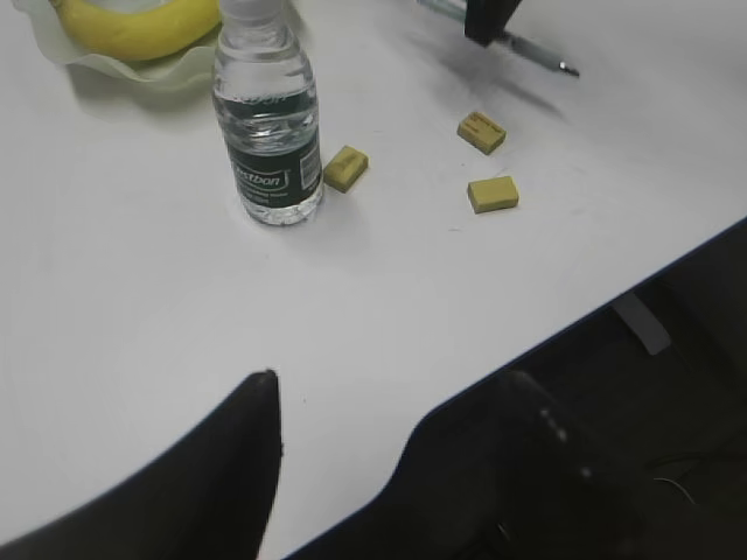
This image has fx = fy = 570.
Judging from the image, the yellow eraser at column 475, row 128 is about 3.3 cm long.
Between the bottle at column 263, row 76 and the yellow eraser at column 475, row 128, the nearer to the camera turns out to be the bottle.
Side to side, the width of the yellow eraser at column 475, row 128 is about 2.3 cm.
